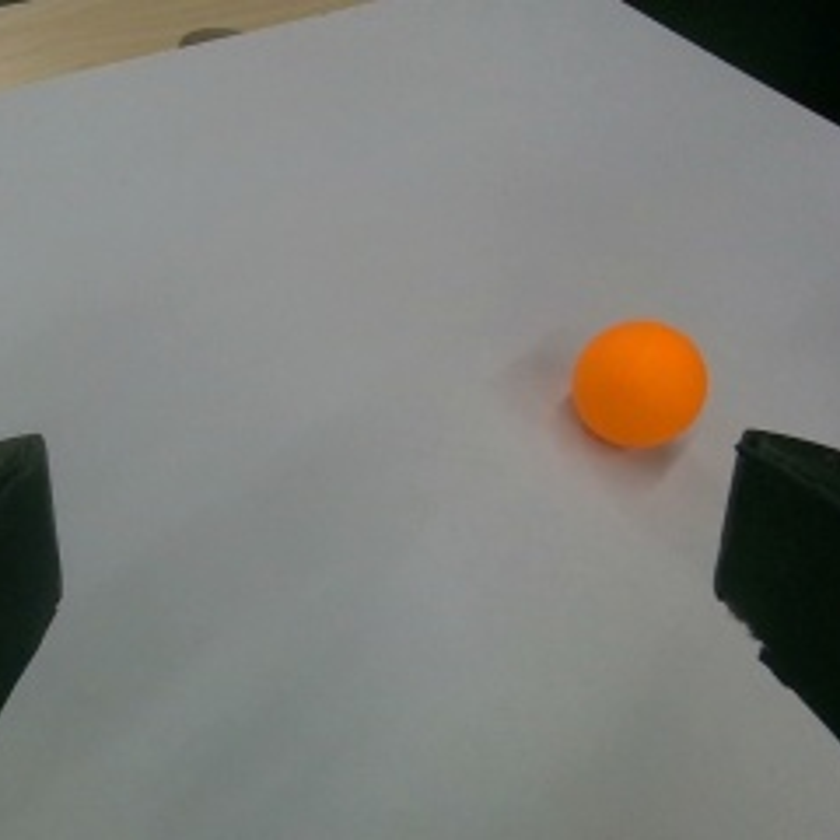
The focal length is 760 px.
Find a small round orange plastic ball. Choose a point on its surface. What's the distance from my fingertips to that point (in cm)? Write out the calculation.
Where the fingertips would meet: pixel (376, 470), depth ≈ 11.4 cm
Small round orange plastic ball: pixel (638, 369), depth ≈ 22.6 cm
Ahead = object depth - fingertip depth = 22.6 - 11.4 = 11.2 cm
Right of the fingertips ≈ 8.8 cm
Down from the fingertips ≈ -2.3 cm
Distance = √(ahead² + right² + down²) = √(11.2² + 8.8² + (-2.3)²) = 14.4 cm
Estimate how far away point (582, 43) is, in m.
0.43
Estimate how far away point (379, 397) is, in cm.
24.6
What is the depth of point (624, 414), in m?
0.23
